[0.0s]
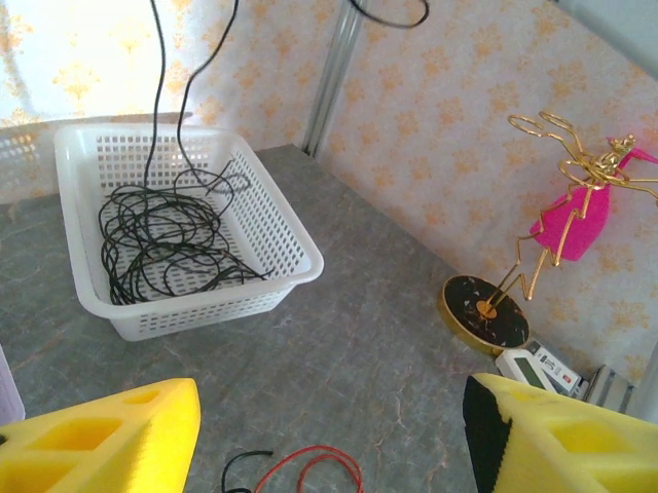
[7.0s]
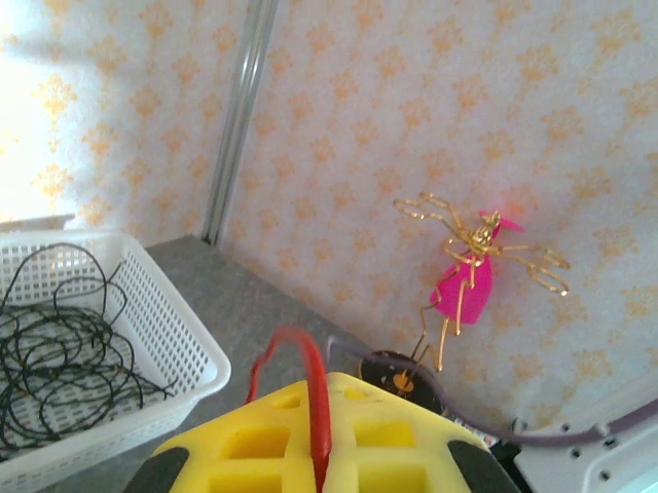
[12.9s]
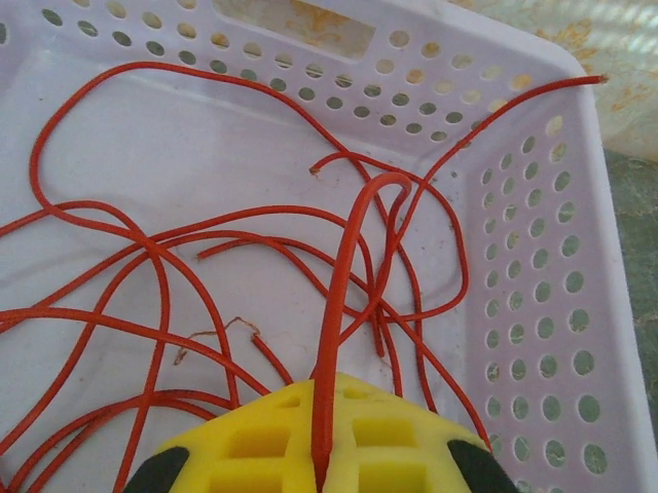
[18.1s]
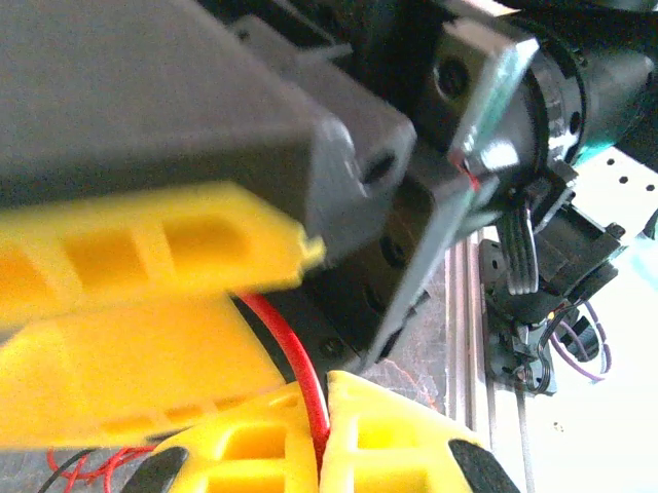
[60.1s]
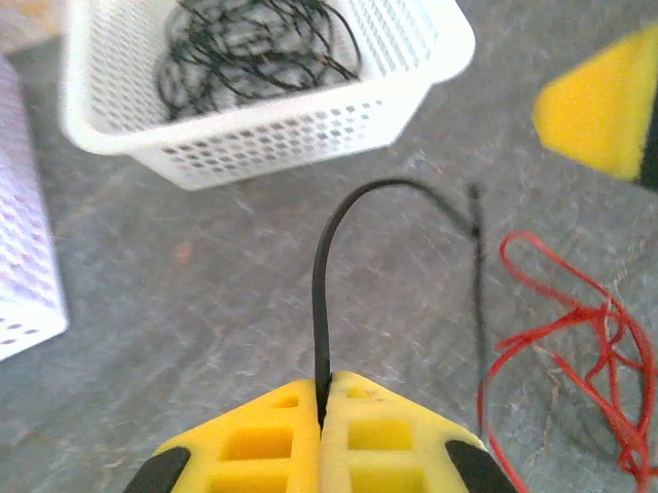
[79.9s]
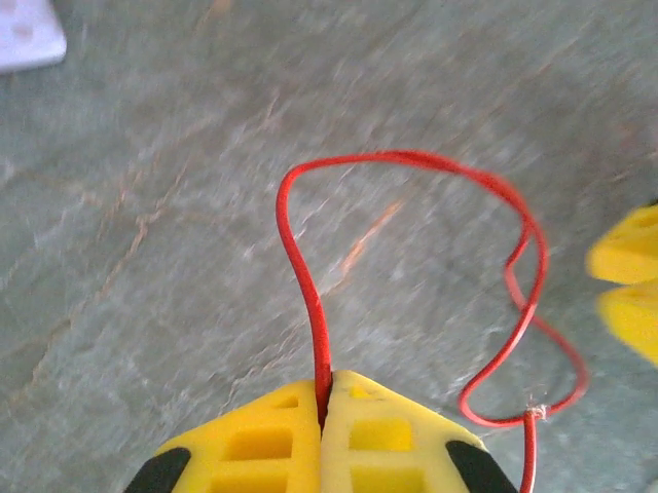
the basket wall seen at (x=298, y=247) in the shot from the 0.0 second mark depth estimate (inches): 20.6
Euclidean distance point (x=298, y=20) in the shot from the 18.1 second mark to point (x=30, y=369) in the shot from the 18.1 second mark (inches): 3.4
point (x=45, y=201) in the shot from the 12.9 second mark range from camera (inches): 6.4
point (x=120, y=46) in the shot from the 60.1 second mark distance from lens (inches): 13.2
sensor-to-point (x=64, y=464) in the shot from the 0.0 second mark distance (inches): 2.4
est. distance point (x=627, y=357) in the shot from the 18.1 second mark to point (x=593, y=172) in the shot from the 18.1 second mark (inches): 9.8
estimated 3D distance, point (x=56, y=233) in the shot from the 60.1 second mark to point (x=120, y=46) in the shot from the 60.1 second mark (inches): 6.5
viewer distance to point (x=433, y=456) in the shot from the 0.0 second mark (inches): 18.2
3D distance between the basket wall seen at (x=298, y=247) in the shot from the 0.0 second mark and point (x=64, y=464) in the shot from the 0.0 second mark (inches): 18.3
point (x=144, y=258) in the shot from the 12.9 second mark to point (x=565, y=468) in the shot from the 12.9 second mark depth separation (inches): 1.1
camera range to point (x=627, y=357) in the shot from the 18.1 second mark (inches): 17.8
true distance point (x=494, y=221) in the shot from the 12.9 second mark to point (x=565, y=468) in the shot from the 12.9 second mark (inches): 4.3
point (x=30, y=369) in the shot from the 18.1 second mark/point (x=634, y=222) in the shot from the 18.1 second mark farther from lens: point (x=634, y=222) in the shot from the 18.1 second mark
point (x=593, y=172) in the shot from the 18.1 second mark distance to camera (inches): 13.2
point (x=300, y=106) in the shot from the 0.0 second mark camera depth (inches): 34.5
